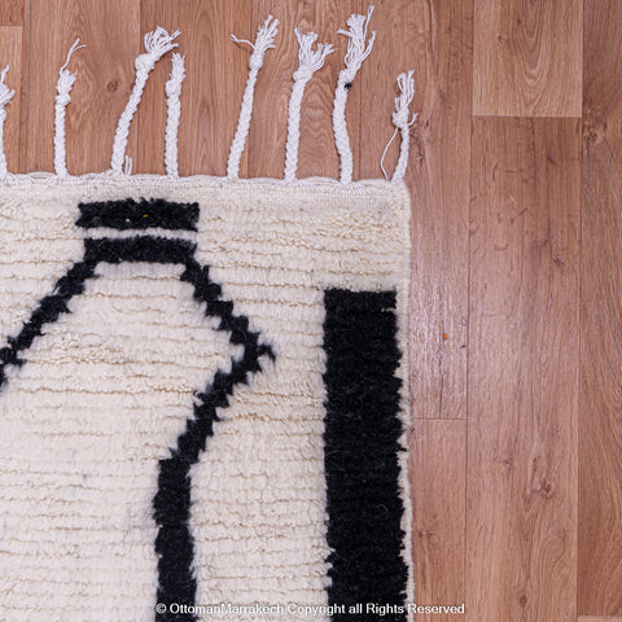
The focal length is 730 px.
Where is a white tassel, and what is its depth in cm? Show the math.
Pixel: (346, 83)
Endpoints: (341, 182), (369, 7)
Size in the image = sqrt((369 - 341)^2 + (182 - 7)^2) = 177 px
True size: about 15.5 cm
Distance = focal length * true size / size in the image = 730 * 15.5 / 177 = 63.9 cm
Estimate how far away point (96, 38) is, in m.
0.648
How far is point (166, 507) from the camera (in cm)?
61.4
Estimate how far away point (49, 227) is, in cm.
63.0
